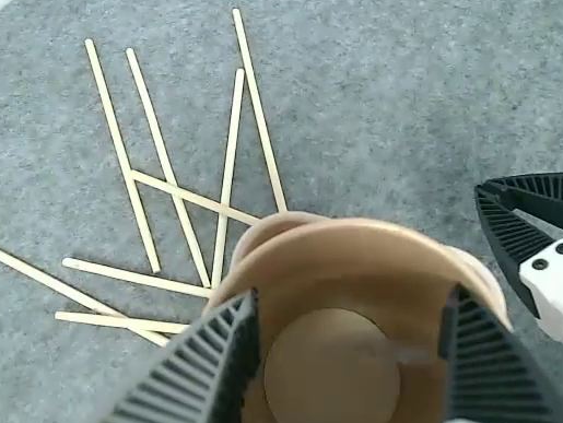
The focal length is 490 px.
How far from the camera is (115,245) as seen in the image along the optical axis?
0.944ft

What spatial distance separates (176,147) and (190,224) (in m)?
0.047

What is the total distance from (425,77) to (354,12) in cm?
5.9

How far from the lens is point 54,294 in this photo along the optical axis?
0.939 ft

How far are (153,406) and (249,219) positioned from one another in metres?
0.196

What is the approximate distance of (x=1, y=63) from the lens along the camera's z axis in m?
0.321

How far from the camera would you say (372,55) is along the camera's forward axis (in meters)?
0.290

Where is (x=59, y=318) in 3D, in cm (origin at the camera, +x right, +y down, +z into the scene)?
(-12.4, 6.0, 28.3)

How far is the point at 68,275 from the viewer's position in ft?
0.943

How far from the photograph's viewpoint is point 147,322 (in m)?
0.277

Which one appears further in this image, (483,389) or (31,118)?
(31,118)

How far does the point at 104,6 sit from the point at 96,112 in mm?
70

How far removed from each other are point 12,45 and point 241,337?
0.297m

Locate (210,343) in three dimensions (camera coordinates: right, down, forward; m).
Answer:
(-0.015, 0.028, 0.106)

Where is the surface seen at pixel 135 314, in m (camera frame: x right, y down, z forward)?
(-0.082, 0.058, 0.281)

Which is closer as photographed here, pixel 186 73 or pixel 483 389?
pixel 483 389

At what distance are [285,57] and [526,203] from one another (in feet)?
0.519

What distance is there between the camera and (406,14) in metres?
0.293

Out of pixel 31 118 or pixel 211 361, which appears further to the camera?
pixel 31 118

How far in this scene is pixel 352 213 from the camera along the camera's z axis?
0.907 feet

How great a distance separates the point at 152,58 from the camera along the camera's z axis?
0.306m
